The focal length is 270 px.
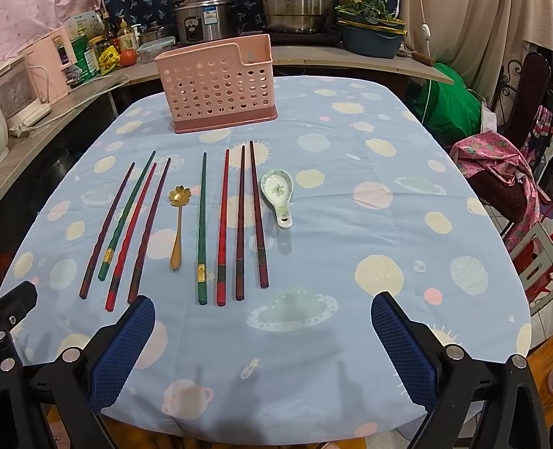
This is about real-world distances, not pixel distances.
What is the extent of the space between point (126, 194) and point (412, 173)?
0.399 meters

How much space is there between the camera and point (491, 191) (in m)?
0.776

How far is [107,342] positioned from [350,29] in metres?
0.933

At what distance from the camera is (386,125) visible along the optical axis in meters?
0.423

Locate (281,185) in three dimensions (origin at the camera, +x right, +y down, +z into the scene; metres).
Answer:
(0.006, -0.047, 0.319)

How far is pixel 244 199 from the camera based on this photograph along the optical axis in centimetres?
31.0

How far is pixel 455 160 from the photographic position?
0.809m

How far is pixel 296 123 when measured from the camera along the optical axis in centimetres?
42.4

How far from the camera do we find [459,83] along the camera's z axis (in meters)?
0.782

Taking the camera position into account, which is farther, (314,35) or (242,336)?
(314,35)

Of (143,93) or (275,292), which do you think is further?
(143,93)

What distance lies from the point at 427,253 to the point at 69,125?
0.956 metres

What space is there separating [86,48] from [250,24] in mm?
774

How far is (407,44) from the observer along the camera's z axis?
0.928 m

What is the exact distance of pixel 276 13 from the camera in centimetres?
71.2

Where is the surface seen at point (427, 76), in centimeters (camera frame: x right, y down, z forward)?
(47.5, -45.7, 64.1)

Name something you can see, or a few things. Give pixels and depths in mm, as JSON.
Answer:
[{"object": "tabletop", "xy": [349, 278], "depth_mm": 233}, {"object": "pink basket", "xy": [219, 89], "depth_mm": 385}, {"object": "gold spoon", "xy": [177, 227], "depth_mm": 286}]
